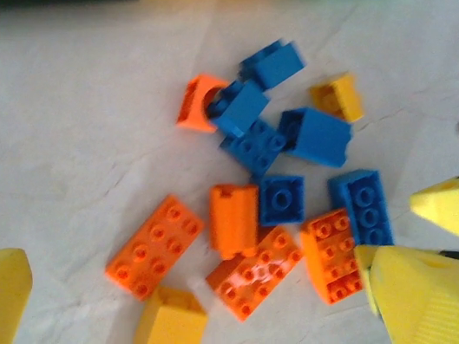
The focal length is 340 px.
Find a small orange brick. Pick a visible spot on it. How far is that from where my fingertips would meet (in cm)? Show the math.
Where the fingertips would meet: at (200, 265), depth ≈ 9.3 cm
Small orange brick: at (328, 242), depth ≈ 24.2 cm
Ahead = object depth − fingertip depth = 24.2 − 9.3 = 14.9 cm
Right of the fingertips ≈ 9.3 cm
Down from the fingertips ≈ 4.0 cm
Straight-line distance = √(ahead² + right² + down²) = √(14.9² + 9.3² + 4.0²) = 18.0 cm
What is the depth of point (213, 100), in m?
0.219
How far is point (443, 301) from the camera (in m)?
0.068
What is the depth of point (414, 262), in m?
0.078
